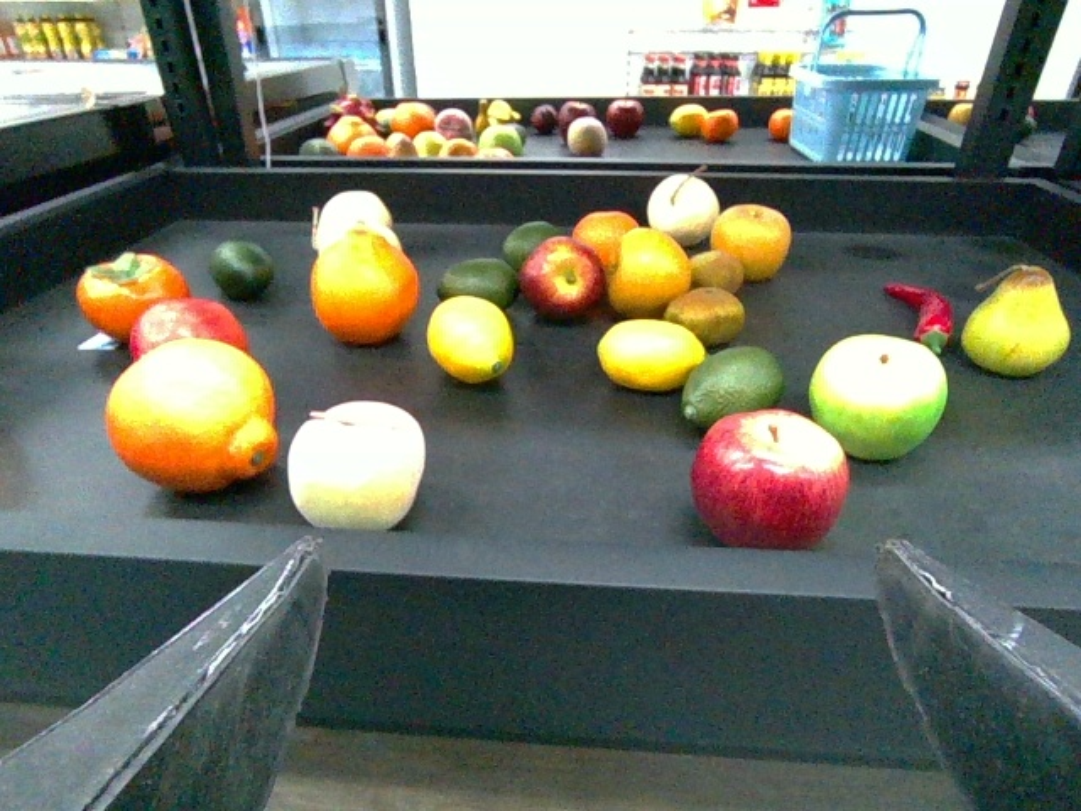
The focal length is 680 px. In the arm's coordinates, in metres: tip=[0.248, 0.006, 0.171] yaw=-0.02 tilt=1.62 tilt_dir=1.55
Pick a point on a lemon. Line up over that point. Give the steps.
Lemon: at (651, 355)
Spot straight below the gripper: below the image
Gap right in the image ≈ 0.070 m
Gap up in the image ≈ 0.407 m
Image right, in the arm's axes = (cos(yaw), sin(yaw)) = (cos(-0.02), sin(-0.02)) = (1.000, -0.020)
Image up, in the arm's axes = (-sin(yaw), cos(yaw)) = (0.020, 1.000)
Move = gap right × image right + gap up × image up = 0.070 × (1.000, -0.020) + 0.407 × (0.020, 1.000) = (0.078, 0.406) m
Goal = tip + move = (0.248, 0.006) + (0.078, 0.406) = (0.326, 0.412) m
Length of the move = √(0.078² + 0.406²) = 0.413 m
Lined up before moving (within 0.02 m)? 0.413 ≥ 0.02, so no
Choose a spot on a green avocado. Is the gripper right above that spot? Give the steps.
Green avocado: at (732, 384)
Spot straight below the gripper: below the image
Gap right in the image ≈ 0.120 m
Gap up in the image ≈ 0.355 m
Image right, in the arm's axes = (cos(yaw), sin(yaw)) = (cos(-0.02), sin(-0.02)) = (1.000, -0.020)
Image up, in the arm's axes = (-sin(yaw), cos(yaw)) = (0.020, 1.000)
Move = gap right × image right + gap up × image up = 0.120 × (1.000, -0.020) + 0.355 × (0.020, 1.000) = (0.127, 0.353) m
Goal = tip + move = (0.248, 0.006) + (0.127, 0.353) = (0.375, 0.359) m
Length of the move = √(0.127² + 0.353²) = 0.375 m
Lined up (within 0.02 m)? 0.375 ≥ 0.02, so no
